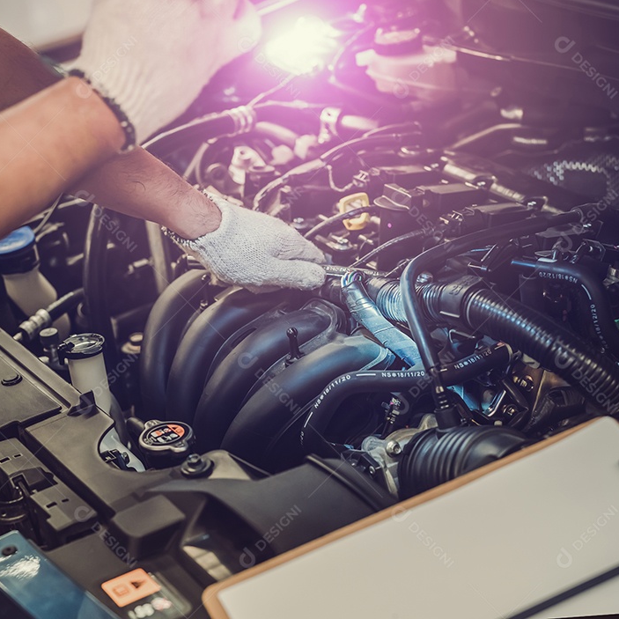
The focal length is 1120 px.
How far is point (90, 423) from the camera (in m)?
1.031
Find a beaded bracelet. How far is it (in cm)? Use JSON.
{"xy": [114, 111], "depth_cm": 84.9}
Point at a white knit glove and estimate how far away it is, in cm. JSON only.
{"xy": [257, 251], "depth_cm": 110.6}
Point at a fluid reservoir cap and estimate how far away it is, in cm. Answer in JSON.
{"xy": [14, 252], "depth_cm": 130.6}
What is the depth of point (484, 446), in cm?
86.9
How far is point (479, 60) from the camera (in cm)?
127.4
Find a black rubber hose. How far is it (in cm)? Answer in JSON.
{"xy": [522, 338], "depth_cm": 93.9}
